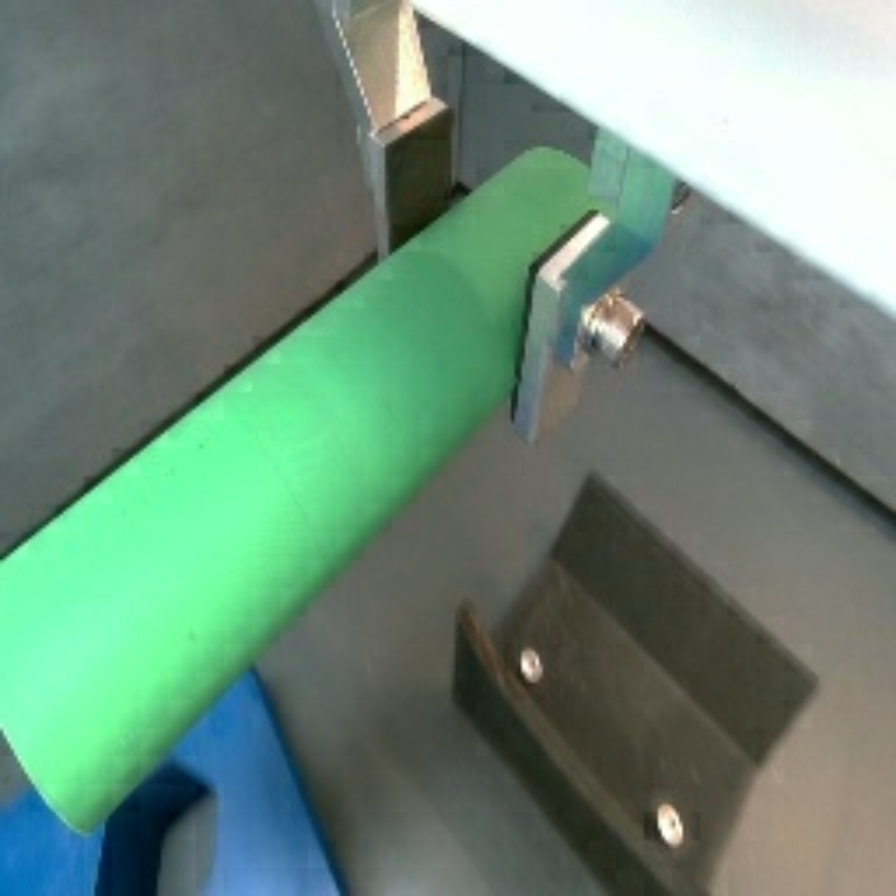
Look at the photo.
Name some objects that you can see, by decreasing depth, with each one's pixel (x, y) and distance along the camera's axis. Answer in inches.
1. black metal bracket: [642, 708], 10.1 in
2. blue plastic part: [267, 841], 7.6 in

